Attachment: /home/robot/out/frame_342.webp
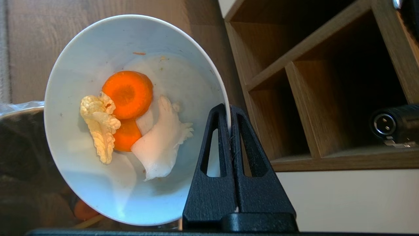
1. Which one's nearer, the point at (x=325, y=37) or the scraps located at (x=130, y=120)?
scraps located at (x=130, y=120)
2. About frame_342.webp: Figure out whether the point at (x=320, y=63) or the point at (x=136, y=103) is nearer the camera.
point at (x=136, y=103)
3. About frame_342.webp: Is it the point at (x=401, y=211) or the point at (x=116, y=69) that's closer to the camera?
point at (x=116, y=69)
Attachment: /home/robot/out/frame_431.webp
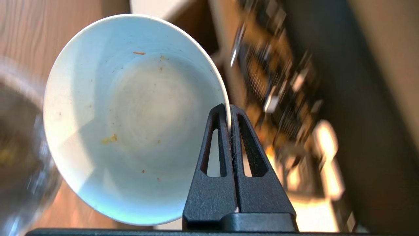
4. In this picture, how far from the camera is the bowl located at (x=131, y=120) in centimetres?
18.0
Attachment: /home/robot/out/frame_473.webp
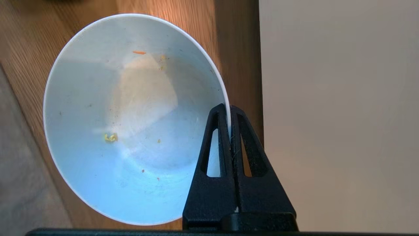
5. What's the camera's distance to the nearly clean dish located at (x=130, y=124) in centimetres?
17.8
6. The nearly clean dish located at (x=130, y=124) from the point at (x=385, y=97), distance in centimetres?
27.9
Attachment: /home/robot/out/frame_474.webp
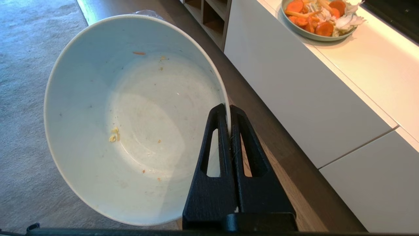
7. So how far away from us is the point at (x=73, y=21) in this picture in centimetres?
109.7
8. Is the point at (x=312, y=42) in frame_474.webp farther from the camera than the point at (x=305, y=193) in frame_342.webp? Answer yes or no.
yes
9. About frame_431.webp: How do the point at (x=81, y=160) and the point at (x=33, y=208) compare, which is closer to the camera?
point at (x=81, y=160)
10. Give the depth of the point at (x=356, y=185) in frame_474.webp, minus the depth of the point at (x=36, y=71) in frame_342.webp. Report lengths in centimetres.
10.4
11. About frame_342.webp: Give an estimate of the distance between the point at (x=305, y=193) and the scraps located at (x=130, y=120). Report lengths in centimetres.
33.0
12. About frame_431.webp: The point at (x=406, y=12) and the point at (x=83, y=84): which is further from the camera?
point at (x=406, y=12)
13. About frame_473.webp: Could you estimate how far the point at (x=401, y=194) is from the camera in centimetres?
25.1
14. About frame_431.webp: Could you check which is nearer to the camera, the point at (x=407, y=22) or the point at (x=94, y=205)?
point at (x=94, y=205)
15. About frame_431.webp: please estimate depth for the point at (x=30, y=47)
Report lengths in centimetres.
56.0
